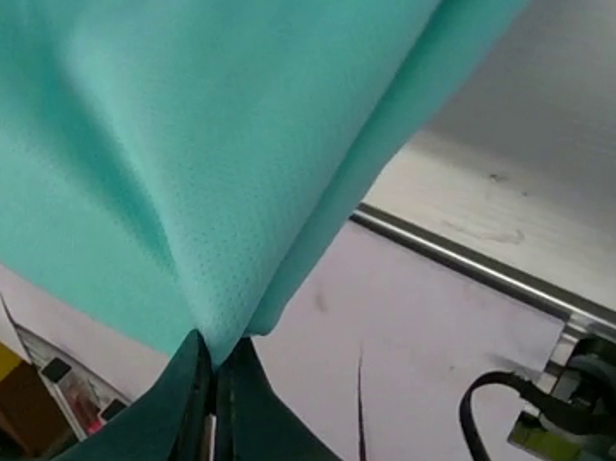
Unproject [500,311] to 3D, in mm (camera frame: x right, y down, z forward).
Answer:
(87, 37, 312)

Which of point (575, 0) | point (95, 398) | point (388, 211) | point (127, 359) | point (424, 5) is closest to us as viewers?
point (424, 5)

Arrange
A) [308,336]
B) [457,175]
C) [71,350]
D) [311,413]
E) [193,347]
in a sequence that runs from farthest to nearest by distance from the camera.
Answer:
[71,350]
[311,413]
[308,336]
[457,175]
[193,347]

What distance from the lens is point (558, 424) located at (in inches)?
13.04

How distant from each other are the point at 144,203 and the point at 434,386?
0.282 metres

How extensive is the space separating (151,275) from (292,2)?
67 mm

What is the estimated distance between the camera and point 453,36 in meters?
0.175

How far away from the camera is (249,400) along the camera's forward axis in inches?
3.85

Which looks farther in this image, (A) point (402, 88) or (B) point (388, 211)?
(B) point (388, 211)

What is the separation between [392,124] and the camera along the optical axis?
16.0 centimetres

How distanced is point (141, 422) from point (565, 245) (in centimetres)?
22.2

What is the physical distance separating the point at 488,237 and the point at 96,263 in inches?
7.33

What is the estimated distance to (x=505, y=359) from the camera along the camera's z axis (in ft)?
1.089

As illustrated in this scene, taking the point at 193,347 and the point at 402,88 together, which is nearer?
the point at 193,347

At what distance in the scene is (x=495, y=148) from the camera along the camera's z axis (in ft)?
0.853

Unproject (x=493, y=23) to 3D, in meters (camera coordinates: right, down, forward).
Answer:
(0.049, -0.055, 0.186)

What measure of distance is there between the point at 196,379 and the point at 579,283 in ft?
0.705

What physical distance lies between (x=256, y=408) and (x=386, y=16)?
0.090 m

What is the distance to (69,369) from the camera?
884 mm

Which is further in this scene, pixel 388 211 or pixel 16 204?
pixel 388 211

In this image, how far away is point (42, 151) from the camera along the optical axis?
0.498ft

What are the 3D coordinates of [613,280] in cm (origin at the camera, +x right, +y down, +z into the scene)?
(11.8, 2.0, 26.9)

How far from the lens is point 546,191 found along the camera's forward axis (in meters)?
0.260
